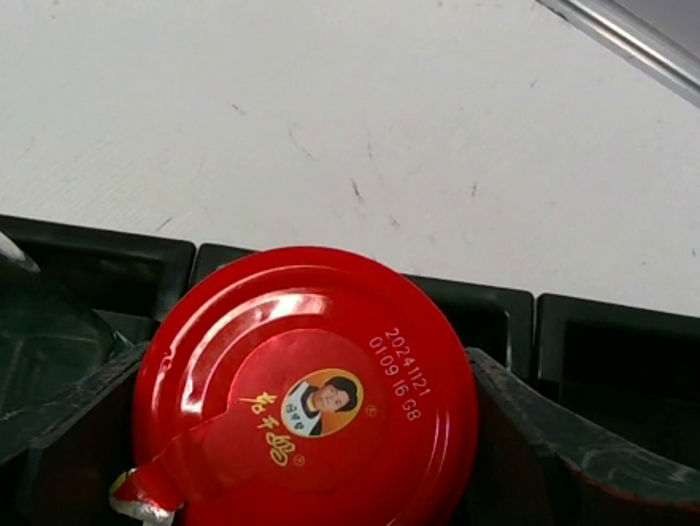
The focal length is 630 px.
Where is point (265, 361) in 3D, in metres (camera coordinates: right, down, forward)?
(-0.015, 0.018, 0.113)

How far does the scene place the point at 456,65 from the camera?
0.35 m

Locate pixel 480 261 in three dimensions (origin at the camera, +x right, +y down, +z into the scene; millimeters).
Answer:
(63, -1, 307)

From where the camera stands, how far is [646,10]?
0.41 metres

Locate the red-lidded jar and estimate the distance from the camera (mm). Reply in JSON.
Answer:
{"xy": [307, 421], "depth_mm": 109}

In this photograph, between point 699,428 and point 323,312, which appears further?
point 699,428

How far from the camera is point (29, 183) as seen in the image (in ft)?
1.03

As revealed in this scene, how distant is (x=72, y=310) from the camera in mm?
219

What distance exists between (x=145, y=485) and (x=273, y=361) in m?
0.03

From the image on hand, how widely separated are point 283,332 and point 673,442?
9.08 inches

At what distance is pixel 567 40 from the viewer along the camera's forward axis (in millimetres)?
362

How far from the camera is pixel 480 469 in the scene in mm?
121

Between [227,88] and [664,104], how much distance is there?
0.24 metres

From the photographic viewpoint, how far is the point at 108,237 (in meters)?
0.22

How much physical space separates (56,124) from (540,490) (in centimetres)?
32.1

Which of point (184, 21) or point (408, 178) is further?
point (184, 21)

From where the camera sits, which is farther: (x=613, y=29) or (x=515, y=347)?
(x=613, y=29)

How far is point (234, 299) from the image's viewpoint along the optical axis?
11.9 cm
